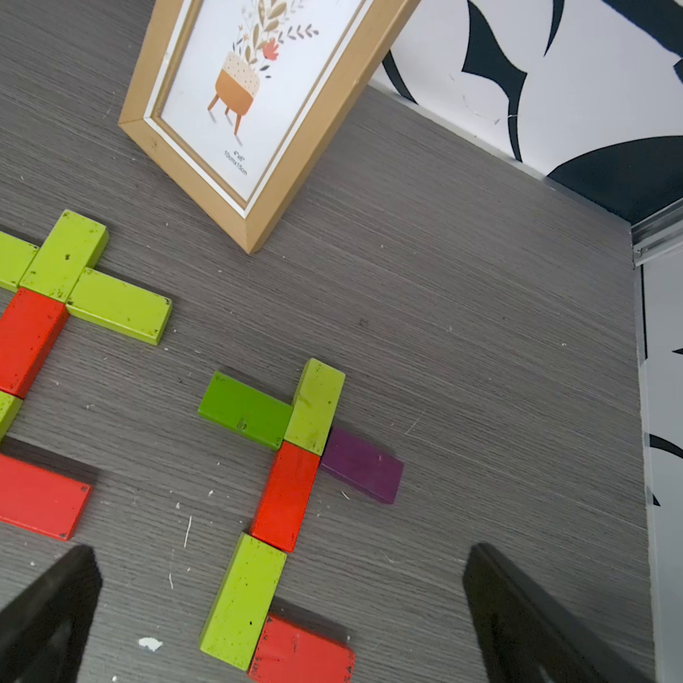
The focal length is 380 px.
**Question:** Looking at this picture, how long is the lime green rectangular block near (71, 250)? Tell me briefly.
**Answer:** The estimated length of the lime green rectangular block near (71, 250) is 0.057 meters.

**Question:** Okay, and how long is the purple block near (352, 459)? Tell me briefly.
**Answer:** Taking its longest dimension, the purple block near (352, 459) measures about 0.058 meters.

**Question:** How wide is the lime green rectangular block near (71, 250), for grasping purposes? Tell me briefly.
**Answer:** The width of the lime green rectangular block near (71, 250) is 0.031 meters.

